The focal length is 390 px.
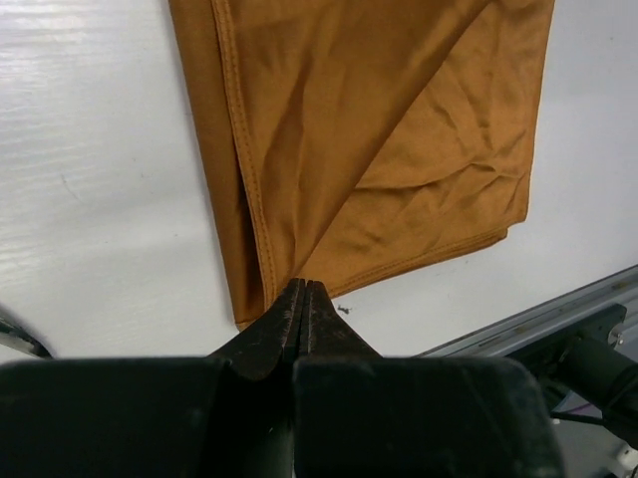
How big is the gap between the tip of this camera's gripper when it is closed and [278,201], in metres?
0.083

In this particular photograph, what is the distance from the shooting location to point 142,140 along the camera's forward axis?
0.609 ft

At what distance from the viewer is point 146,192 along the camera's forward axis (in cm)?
19.5

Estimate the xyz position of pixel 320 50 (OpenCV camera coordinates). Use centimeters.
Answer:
(-0.1, -10.1, 20.2)

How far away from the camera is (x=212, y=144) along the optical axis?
0.641ft

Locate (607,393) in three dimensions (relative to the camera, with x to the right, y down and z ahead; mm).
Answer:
(284, 148, 384)

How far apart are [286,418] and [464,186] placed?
264 millimetres

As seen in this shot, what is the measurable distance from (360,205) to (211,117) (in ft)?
0.355

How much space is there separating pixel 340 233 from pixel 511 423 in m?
0.225

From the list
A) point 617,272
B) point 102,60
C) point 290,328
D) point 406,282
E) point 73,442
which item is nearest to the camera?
point 73,442

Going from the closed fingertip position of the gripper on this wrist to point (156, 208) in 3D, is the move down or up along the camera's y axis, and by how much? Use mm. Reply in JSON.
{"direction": "up", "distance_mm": 35}

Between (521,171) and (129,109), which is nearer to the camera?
(129,109)

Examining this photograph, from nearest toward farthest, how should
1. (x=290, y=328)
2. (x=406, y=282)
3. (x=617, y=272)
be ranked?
(x=290, y=328), (x=406, y=282), (x=617, y=272)

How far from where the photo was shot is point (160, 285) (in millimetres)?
216

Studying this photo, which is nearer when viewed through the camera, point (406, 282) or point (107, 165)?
point (107, 165)

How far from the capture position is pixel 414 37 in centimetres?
22.2

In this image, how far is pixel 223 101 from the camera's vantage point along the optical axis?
0.621 feet

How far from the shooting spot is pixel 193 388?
33 mm

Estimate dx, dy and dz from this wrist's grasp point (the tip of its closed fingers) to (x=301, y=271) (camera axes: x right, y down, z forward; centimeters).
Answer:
(-0.7, 0.1, 9.8)

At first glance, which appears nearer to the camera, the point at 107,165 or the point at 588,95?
the point at 107,165

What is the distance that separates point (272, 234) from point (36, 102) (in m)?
0.123

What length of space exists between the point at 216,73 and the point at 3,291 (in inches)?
5.68

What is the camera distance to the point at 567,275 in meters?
0.403

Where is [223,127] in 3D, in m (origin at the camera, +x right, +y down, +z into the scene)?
(-0.049, -0.058, 0.194)

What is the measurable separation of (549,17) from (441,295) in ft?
0.706

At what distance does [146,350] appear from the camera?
0.225 m

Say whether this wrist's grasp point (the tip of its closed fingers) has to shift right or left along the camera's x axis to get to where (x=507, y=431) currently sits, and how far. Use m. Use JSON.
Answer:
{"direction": "right", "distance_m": 0.020}
